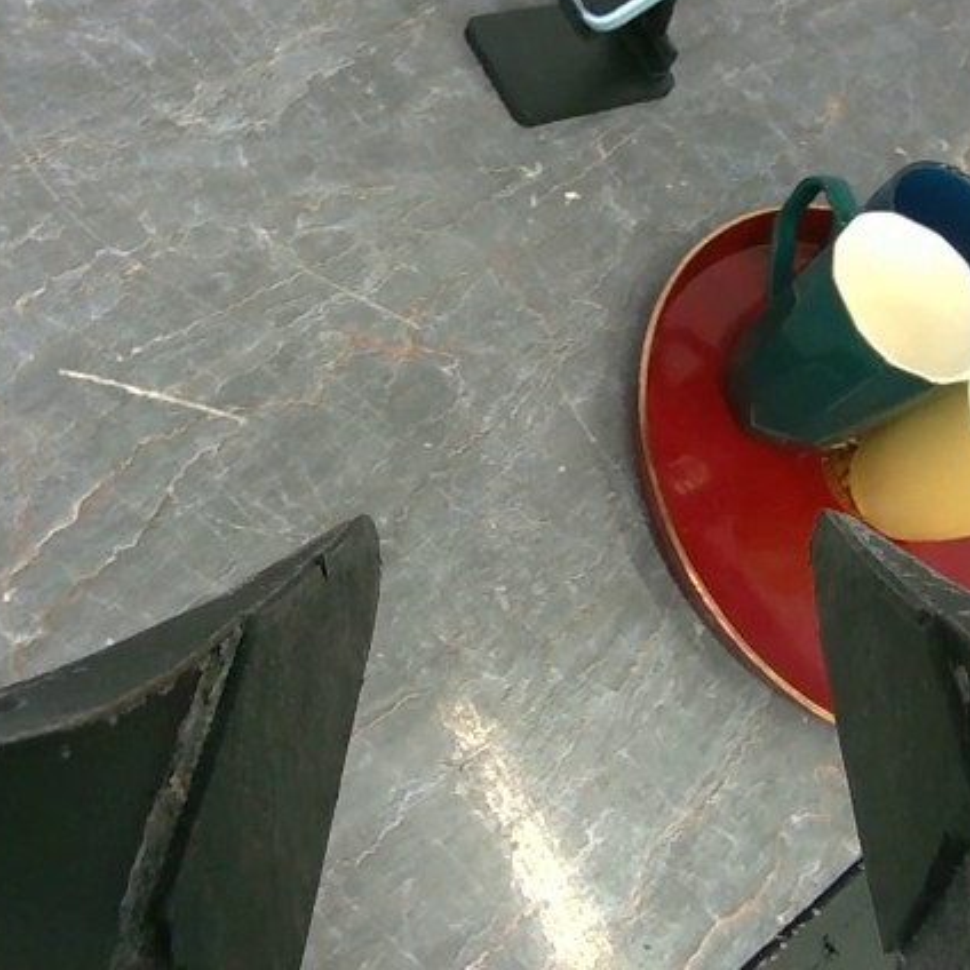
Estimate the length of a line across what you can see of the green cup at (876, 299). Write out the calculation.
Physical size ≈ 10.8 cm
Edge pixels: (830, 444), (903, 217)
Size in pixels = √((903 − 830)² + (444 − 217)²) = 238 px
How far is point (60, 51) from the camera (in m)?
0.39
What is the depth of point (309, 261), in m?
0.40
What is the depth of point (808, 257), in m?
0.52
